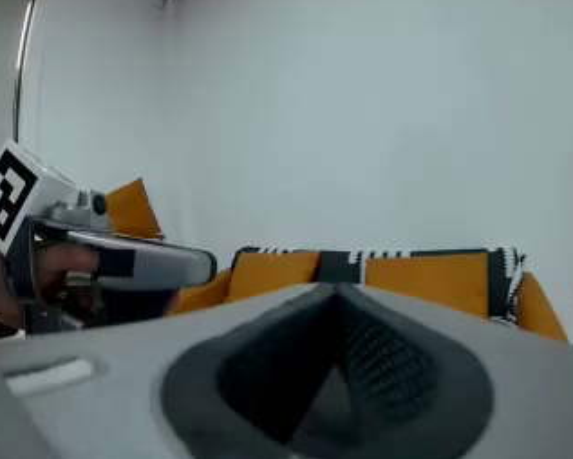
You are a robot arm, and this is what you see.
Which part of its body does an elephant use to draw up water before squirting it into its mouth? An elephant uses its trunk to draw up water.
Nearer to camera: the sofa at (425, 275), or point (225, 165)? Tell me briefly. It looks like the sofa at (425, 275) is nearer.
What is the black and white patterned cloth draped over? The cloth is draped over the sofa.
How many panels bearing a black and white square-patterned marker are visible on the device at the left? There is one such panel visible.
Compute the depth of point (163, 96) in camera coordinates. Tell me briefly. Its depth is about 2.05 m.
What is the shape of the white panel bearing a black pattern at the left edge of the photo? The panel appears to be square, and it is tilted.
